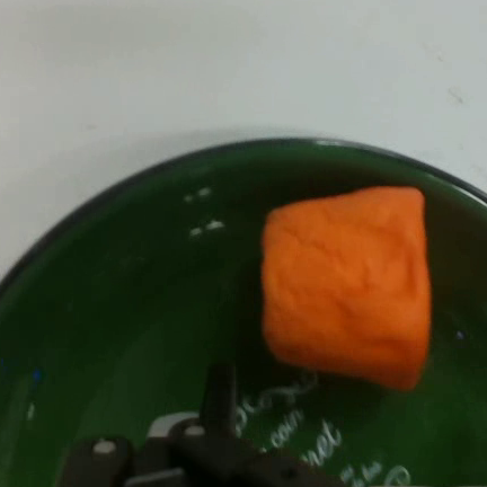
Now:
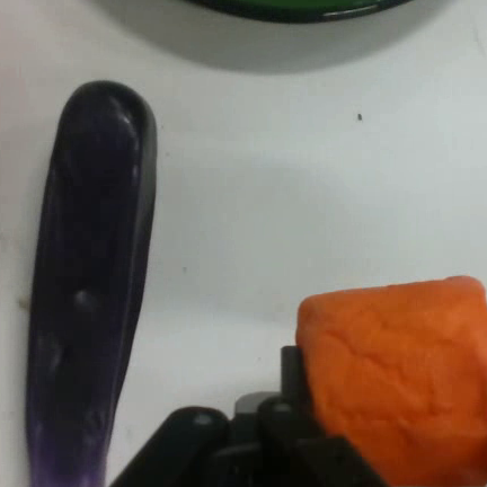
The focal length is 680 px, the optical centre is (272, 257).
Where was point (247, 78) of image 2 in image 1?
out of view
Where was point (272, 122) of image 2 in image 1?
out of view
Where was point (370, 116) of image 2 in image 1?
out of view
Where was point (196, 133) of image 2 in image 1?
out of view
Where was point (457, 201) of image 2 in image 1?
out of view
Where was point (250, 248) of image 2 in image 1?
out of view
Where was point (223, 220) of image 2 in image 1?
out of view
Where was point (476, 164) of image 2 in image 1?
out of view
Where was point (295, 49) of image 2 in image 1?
out of view
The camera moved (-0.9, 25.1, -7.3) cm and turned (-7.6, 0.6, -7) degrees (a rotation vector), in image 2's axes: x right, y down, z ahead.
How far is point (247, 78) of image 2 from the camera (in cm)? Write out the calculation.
Match in image 1: out of view, so can't triangulate
Depth ≈ 28.5 cm
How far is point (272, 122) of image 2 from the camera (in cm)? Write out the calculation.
Match in image 1: out of view, so can't triangulate
Depth ≈ 28.3 cm
